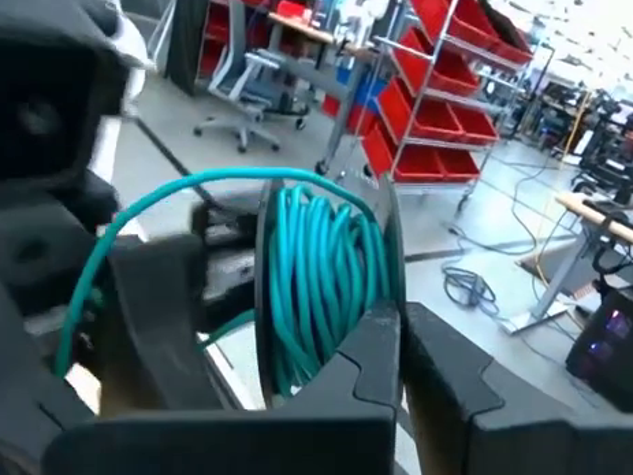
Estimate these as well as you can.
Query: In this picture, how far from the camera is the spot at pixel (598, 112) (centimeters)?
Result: About 464.8 cm from the camera.
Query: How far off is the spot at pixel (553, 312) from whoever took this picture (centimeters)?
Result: I'd say 258.4 cm.
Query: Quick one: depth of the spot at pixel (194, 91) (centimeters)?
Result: The camera is 435.2 cm from the spot at pixel (194, 91).
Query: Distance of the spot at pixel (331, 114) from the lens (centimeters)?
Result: Somewhere near 357.7 cm.
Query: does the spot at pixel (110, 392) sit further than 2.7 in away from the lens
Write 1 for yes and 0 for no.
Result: 1
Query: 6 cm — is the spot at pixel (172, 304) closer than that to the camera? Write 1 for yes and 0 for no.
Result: 0
